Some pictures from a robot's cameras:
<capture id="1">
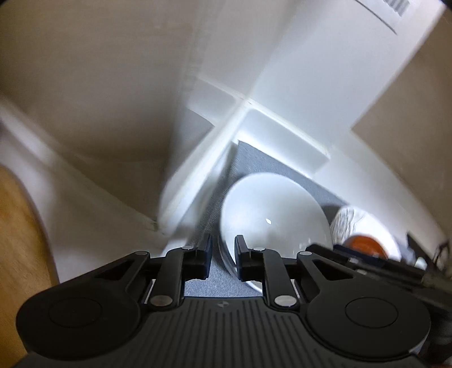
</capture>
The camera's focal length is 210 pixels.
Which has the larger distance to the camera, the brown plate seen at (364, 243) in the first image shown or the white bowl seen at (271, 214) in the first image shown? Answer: The brown plate is more distant.
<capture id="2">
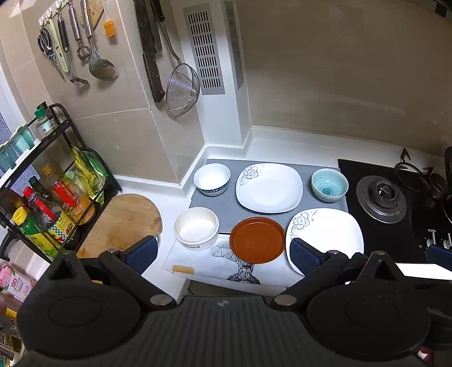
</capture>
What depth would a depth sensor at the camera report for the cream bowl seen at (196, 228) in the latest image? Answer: Depth: 577 millimeters.
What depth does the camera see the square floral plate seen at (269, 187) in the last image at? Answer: I'd estimate 654 millimeters.
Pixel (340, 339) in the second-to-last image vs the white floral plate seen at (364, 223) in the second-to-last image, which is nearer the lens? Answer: Pixel (340, 339) in the second-to-last image is closer to the camera.
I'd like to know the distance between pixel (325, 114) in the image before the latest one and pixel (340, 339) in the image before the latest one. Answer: It's about 268 millimeters.
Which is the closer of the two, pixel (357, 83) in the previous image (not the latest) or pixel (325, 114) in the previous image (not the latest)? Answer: Pixel (357, 83) in the previous image (not the latest) is the nearer one.
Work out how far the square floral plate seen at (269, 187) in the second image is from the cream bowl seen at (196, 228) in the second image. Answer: It comes to 261 millimeters.
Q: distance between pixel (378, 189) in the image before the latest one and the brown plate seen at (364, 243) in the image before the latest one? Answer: ~228 millimeters
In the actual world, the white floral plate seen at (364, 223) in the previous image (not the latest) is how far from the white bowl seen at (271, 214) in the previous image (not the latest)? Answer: 192 millimeters or so.
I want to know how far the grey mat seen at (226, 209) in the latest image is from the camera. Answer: About 620 millimeters from the camera.
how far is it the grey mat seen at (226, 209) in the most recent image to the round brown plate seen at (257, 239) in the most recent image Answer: 138 millimeters
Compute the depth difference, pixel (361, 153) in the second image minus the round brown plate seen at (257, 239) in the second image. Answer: Roughly 182 millimeters farther from the camera.
